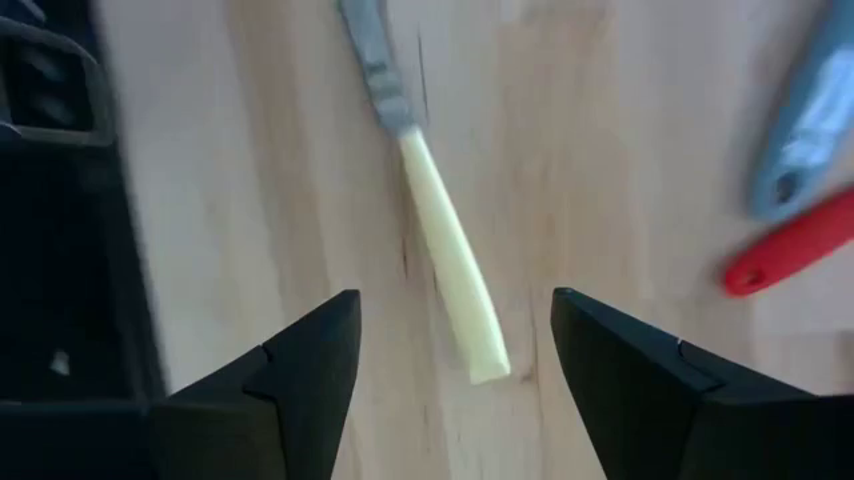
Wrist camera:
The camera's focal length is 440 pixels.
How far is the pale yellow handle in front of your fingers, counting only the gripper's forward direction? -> approximately 75 mm
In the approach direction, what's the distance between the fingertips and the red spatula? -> approximately 57 mm
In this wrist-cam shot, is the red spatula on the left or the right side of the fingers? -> right
